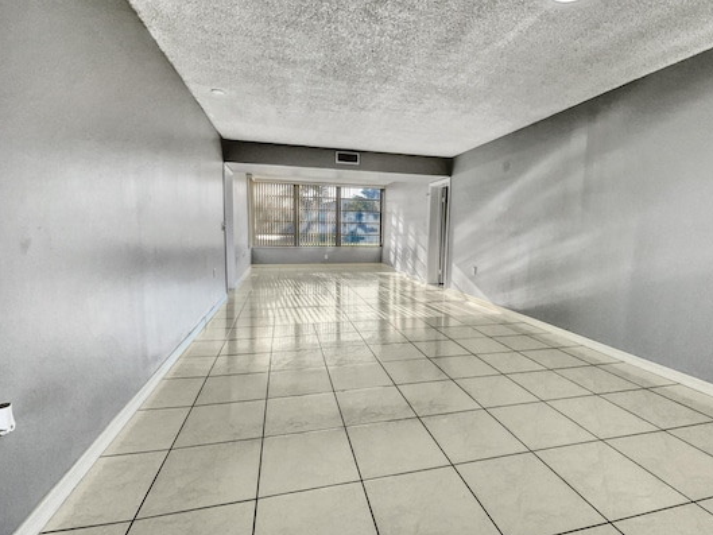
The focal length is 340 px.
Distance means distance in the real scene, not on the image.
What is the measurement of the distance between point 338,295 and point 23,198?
179 inches

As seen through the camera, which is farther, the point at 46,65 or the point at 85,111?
the point at 85,111

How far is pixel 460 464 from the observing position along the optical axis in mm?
1581

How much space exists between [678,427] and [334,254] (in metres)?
8.38

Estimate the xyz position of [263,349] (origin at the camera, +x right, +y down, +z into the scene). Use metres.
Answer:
(-0.84, 0.75, 3.13)

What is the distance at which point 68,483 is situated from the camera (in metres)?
1.45

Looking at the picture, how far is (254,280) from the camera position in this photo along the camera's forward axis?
7.01 m

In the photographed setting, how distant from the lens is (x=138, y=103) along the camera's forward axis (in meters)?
2.18

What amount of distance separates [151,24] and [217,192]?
261 centimetres

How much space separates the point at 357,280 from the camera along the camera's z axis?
23.6 ft

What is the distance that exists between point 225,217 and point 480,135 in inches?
155

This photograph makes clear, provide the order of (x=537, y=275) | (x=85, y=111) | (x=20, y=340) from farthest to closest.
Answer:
1. (x=537, y=275)
2. (x=85, y=111)
3. (x=20, y=340)

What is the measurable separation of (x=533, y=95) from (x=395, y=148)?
8.30ft

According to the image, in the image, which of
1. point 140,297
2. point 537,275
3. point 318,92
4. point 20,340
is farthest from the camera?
point 537,275

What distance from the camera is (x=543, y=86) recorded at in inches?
115

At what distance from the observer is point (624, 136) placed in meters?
2.79

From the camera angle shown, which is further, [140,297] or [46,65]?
[140,297]

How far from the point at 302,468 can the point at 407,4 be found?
8.16 feet

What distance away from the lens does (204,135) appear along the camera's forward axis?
396 cm

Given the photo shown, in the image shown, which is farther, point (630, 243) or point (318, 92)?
point (318, 92)

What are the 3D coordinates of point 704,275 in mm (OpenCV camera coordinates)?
(2424, 56, 2225)

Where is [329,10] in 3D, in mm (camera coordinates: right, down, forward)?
(-149, -1500, 1984)

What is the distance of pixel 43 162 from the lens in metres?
1.35
